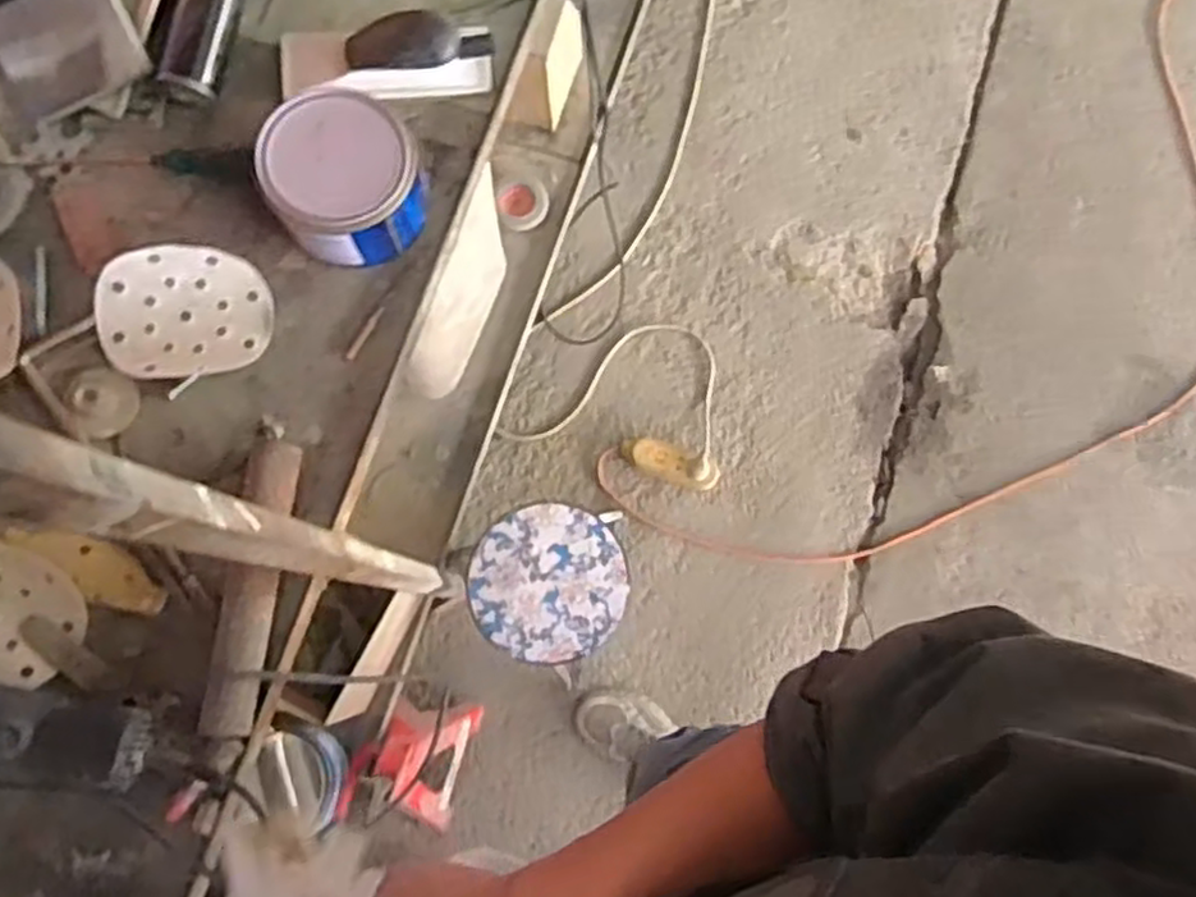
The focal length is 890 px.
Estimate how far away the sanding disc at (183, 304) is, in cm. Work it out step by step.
Edge pixels: (93, 312), (275, 312)
Actual size: about 16.5 cm
Apparent size = 275 - 93 = 182 px
Depth = focal length * actual size / apparent size = 890 * 16.5 / 182 = 80.7 cm
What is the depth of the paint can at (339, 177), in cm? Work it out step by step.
Edge pixels: (339, 89), (339, 266)
Actual size: about 16.0 cm
Apparent size = 266 - 89 = 177 px
Depth = focal length * actual size / apparent size = 890 * 16.0 / 177 = 80.5 cm
